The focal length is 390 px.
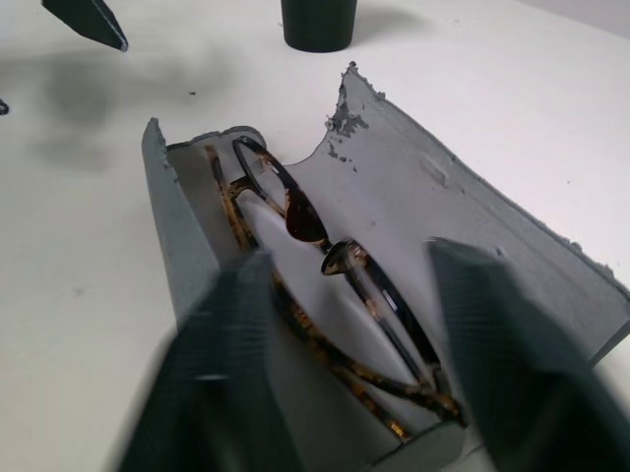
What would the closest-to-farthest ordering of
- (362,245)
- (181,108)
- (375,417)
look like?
(375,417)
(362,245)
(181,108)

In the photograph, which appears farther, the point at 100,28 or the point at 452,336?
the point at 100,28

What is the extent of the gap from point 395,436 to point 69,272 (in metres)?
0.138

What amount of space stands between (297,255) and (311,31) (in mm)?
232

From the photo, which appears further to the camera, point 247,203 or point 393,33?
point 393,33

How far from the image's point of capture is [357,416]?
123 millimetres

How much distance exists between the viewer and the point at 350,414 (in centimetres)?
12.4

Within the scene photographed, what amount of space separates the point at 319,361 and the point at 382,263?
49 mm

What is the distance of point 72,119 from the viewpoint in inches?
9.42

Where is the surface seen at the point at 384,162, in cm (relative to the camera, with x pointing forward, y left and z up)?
(17.8, -3.3, 3.4)

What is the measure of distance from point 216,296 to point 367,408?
0.075 m

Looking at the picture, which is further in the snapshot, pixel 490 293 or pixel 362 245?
pixel 362 245

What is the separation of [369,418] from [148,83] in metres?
0.265

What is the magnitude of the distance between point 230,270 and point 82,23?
8.01 inches

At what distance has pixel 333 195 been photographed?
0.622 ft

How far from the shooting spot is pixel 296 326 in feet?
0.466

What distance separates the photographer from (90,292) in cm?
15.0

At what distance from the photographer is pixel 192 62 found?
0.989ft

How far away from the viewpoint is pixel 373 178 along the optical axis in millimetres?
181

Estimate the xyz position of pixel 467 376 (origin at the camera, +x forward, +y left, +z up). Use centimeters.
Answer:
(8.0, -3.3, -2.9)

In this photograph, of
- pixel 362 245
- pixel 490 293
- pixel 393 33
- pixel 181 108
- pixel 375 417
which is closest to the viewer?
pixel 490 293

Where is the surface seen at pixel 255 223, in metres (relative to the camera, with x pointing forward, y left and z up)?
(0.175, 0.025, 0.005)

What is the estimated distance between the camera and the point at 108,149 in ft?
0.710
